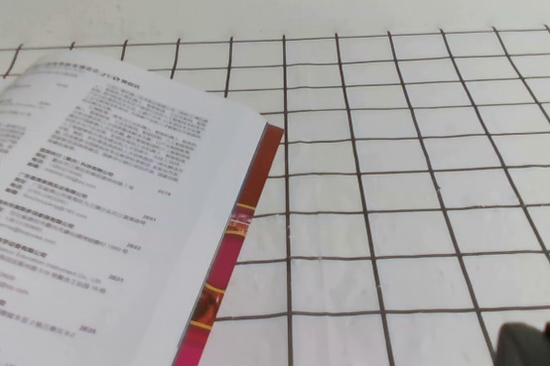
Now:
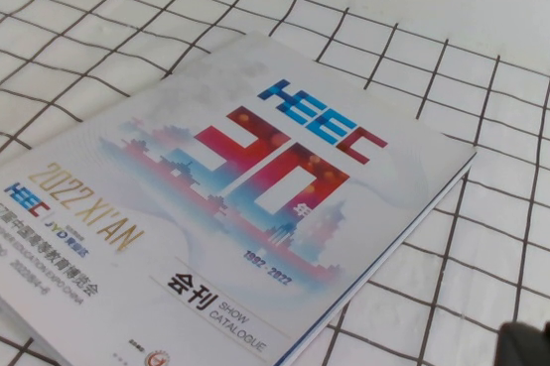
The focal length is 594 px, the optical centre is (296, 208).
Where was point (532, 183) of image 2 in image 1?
[349, 125]
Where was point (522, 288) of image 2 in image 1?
[369, 212]
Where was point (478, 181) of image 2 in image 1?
[298, 140]
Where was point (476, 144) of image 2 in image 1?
[286, 112]
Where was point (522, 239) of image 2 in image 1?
[355, 173]
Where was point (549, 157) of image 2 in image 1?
[357, 99]
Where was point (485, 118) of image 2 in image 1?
[289, 88]
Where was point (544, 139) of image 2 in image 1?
[348, 87]
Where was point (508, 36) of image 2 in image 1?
[283, 14]
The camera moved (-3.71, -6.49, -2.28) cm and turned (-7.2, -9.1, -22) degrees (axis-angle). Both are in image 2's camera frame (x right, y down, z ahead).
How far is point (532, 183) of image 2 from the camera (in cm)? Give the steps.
In image 1: (349, 125)
Lens distortion: small
With the camera's turn undone = (349, 125) rotated by (7.2, 9.1, 22) degrees = (490, 91)
Shift in y = 91 - 183 = -92 px
Pixels from centre = 91 - 208 = -117 px
Depth = (focal length * move down - pixels from centre * move ahead) / shift = (594 * (-6.49) - (-117) * (-2.28)) / (-92) = (-3855.06 - 266.76) / (-92) = -4121.82 / (-92) = 44.8 cm
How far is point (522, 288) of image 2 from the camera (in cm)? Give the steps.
In image 1: (369, 212)
Lens distortion: small
With the camera's turn undone = (369, 212) rotated by (7.2, 9.1, 22) degrees = (473, 184)
Shift in y = 184 - 288 = -104 px
Pixels from centre = 184 - 208 = -24 px
Depth = (focal length * move down - pixels from centre * move ahead) / shift = (594 * (-6.49) - (-24) * (-2.28)) / (-104) = (-3855.06 - 54.72) / (-104) = -3909.78 / (-104) = 37.6 cm
